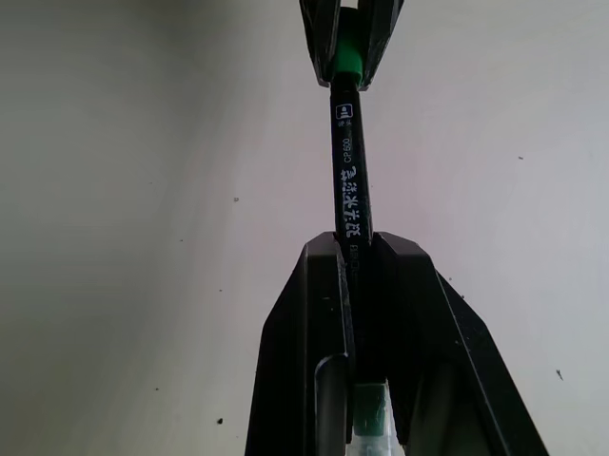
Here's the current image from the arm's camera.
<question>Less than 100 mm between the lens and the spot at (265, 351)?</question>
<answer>Yes.</answer>
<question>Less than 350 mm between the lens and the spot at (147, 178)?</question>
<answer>Yes.</answer>
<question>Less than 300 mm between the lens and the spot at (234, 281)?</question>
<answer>Yes.</answer>
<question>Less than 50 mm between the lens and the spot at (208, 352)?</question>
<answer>No.</answer>
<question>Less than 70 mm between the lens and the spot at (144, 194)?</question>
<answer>No.</answer>
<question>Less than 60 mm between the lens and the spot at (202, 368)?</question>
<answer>No.</answer>
